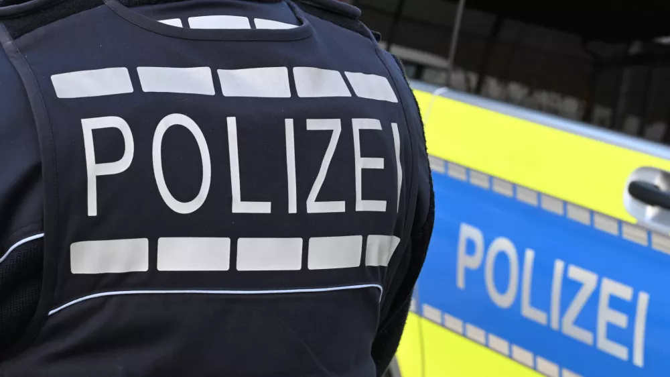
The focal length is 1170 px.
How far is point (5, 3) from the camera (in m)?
1.334
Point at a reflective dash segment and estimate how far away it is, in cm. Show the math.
Location: (92, 83)
Opposite edges: (53, 85), (130, 80)
Size in pixels = √((130 - 53)² + (85 - 80)²) = 77 px
True size ≈ 8.6 cm
Depth = focal length · true size / size in pixels = 1170 · 8.6 / 77 = 130.7 cm
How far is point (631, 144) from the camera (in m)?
2.039
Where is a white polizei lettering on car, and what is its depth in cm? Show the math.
Location: (555, 300)
Opposite edges: (457, 251), (644, 342)
Size in pixels = √((644 - 457)² + (342 - 251)²) = 208 px
True size ≈ 36.3 cm
Depth = focal length · true size / size in pixels = 1170 · 36.3 / 208 = 204.2 cm
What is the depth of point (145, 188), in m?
1.325
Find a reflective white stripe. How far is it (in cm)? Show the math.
Location: (218, 292)
Opposite edges: (49, 313), (381, 286)
Size in pixels = √((381 - 49)² + (313 - 286)²) = 333 px
True size ≈ 40.4 cm
Depth = focal length · true size / size in pixels = 1170 · 40.4 / 333 = 141.9 cm
